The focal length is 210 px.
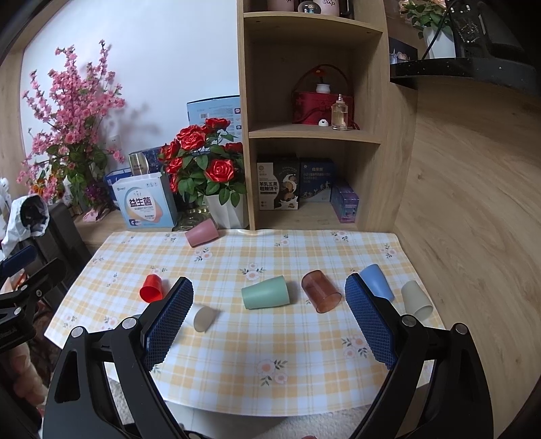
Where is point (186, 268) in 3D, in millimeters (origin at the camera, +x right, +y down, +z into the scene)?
(-248, 134, 607)

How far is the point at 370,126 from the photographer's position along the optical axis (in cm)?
59.8

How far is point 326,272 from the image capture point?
1.892 ft

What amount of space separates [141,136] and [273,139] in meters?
0.696

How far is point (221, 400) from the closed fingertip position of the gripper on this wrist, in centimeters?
35.3

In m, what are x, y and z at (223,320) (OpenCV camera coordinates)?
(-0.104, 0.229, 0.456)

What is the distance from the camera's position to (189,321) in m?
0.399

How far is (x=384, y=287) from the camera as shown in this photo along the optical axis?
445mm

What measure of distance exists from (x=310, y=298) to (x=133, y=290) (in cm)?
51.1

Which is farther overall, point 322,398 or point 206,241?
point 206,241

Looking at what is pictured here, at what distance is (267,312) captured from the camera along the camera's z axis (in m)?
0.475

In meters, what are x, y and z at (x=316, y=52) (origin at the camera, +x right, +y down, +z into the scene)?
(0.213, -0.731, 0.644)

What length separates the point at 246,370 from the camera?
13.76 inches

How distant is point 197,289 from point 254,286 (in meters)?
0.176

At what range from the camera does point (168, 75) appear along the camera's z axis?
72.3cm

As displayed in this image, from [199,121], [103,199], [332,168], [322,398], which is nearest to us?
[322,398]

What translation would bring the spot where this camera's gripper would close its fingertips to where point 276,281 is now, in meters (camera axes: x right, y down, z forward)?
(0.020, 0.094, 0.344)

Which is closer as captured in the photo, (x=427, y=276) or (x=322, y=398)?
(x=322, y=398)

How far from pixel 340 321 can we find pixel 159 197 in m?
0.776

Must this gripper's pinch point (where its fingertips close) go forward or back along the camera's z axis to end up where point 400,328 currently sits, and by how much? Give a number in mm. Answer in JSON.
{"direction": "back", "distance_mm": 65}

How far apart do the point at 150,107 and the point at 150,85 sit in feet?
0.401

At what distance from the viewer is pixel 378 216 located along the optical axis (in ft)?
2.263

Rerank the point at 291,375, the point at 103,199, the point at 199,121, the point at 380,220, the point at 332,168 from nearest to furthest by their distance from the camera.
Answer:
1. the point at 291,375
2. the point at 380,220
3. the point at 199,121
4. the point at 332,168
5. the point at 103,199

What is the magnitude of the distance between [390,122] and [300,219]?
52.3 cm

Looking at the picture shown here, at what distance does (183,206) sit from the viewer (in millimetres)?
937

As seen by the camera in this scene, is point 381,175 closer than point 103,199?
Yes

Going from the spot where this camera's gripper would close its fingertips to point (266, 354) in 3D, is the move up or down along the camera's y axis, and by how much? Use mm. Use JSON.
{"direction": "down", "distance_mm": 238}
